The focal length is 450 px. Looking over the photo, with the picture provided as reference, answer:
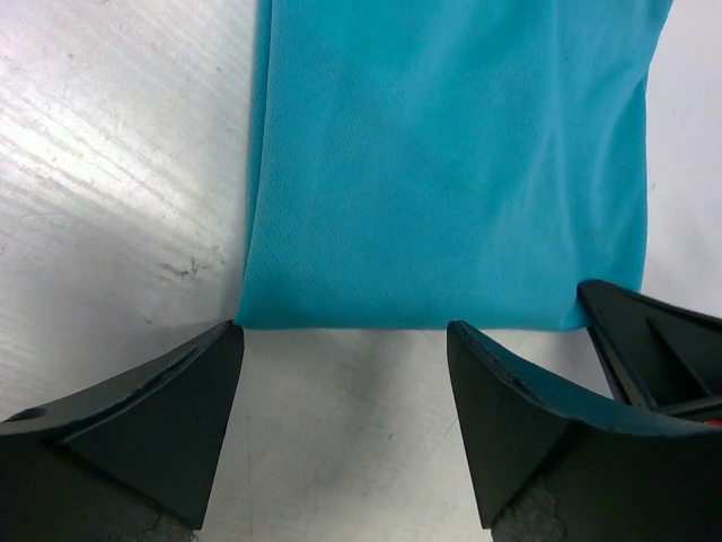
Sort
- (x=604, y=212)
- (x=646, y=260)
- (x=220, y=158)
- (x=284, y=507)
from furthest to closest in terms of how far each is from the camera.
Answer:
(x=646, y=260), (x=604, y=212), (x=284, y=507), (x=220, y=158)

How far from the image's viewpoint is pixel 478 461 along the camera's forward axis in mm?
108

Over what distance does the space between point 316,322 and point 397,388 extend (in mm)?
51

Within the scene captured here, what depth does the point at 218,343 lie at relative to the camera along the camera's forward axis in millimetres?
124

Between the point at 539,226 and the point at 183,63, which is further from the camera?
the point at 539,226

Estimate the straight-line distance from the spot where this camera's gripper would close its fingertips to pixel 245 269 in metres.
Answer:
0.039

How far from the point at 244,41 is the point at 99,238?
0.079 m

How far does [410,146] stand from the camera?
17.7 cm

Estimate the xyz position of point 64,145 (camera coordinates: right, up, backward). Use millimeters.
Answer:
(-83, 37, -123)

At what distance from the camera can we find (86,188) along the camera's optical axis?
127 mm

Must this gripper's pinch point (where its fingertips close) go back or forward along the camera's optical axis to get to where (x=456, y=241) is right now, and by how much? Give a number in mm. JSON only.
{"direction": "forward", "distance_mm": 43}

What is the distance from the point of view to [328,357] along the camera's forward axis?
0.565 feet

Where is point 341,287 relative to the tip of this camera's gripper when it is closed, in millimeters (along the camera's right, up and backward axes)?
(-1, 13, -16)

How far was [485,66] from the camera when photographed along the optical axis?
0.192 metres

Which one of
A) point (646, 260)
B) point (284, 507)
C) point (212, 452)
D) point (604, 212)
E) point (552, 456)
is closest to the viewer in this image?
point (552, 456)

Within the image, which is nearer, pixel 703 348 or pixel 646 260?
pixel 703 348

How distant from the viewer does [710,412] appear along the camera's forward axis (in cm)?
17.6

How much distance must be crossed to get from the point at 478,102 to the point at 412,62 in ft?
0.123

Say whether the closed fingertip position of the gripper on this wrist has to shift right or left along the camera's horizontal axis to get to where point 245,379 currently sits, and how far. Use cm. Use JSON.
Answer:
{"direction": "left", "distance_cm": 3.5}

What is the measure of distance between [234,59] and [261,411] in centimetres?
12.1

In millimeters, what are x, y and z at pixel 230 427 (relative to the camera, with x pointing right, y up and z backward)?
(-45, -53, -154)

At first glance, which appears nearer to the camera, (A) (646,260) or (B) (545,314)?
(B) (545,314)

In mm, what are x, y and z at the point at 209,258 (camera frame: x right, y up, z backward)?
(-49, 6, -146)

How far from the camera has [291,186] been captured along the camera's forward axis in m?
0.154

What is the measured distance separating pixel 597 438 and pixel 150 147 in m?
0.136

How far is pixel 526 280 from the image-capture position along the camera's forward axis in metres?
0.217
